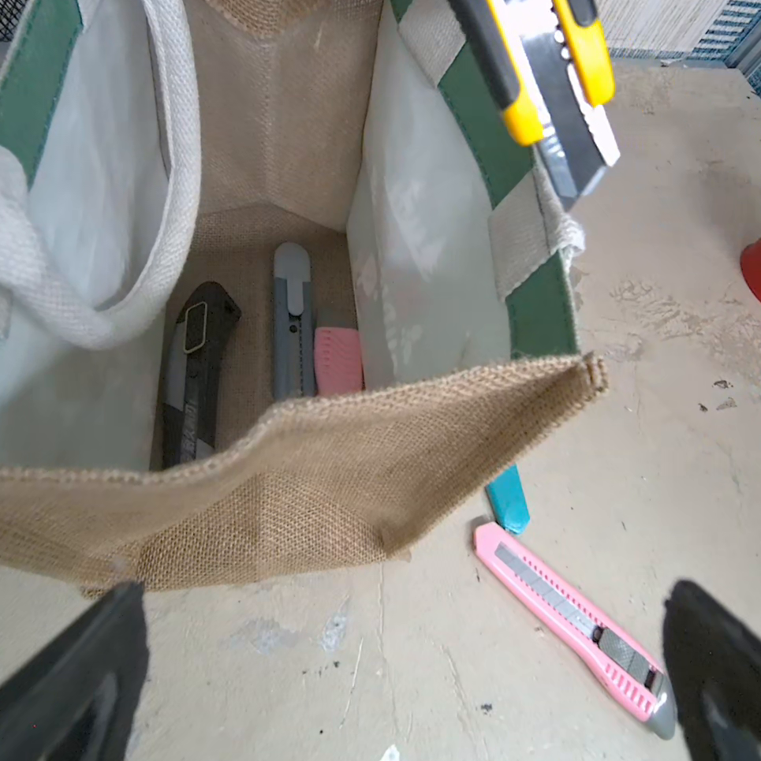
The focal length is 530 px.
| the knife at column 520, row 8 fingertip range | 4.8 inches |
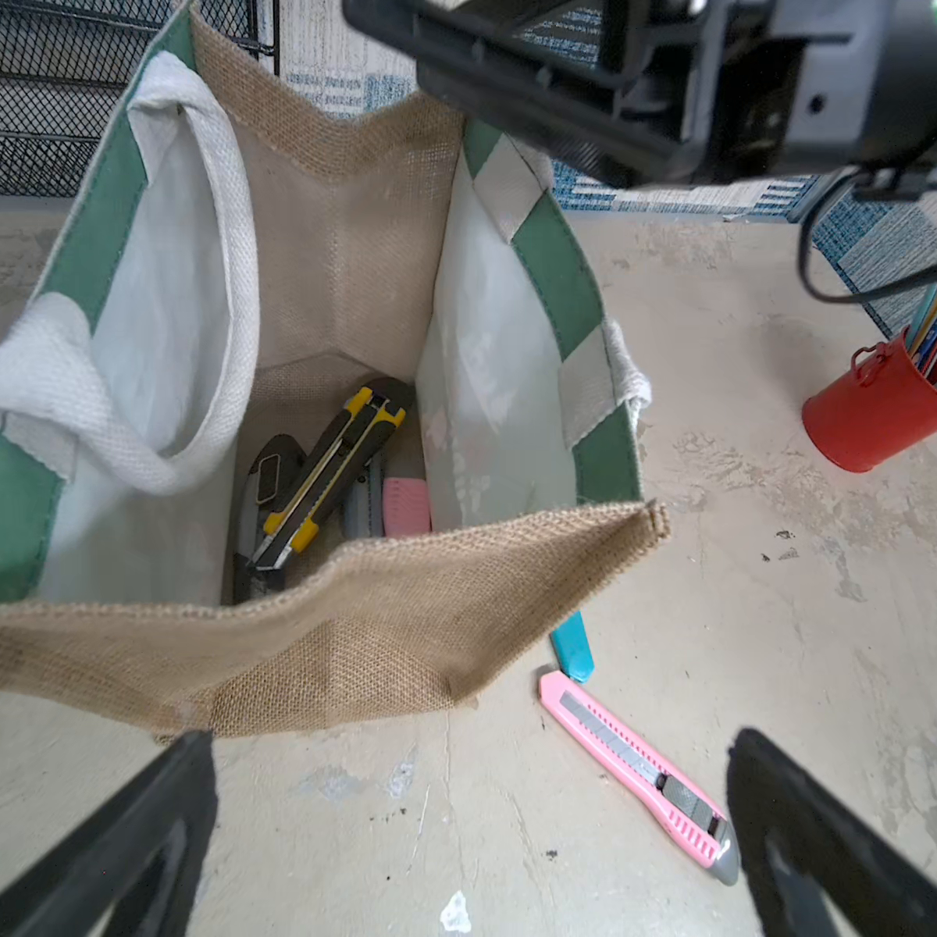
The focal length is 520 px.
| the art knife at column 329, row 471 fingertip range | 11.2 inches |
